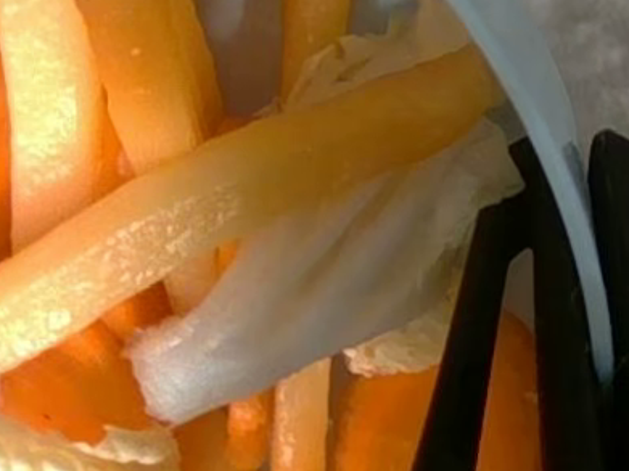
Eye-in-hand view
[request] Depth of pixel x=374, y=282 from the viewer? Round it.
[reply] 11 centimeters
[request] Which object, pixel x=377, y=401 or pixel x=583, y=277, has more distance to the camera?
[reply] pixel x=377, y=401
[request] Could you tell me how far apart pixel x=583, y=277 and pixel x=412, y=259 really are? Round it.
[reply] 2 centimeters
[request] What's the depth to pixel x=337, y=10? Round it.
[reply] 13 centimeters
